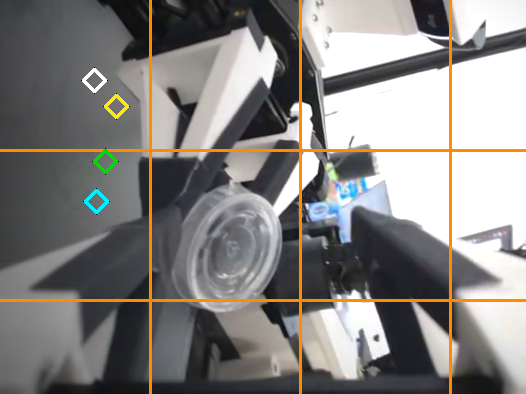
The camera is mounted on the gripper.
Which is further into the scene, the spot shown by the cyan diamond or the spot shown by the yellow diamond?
spot shown by the yellow diamond
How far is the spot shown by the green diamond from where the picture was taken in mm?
338
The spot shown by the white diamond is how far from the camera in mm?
346
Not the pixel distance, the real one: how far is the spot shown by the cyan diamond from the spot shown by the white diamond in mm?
85
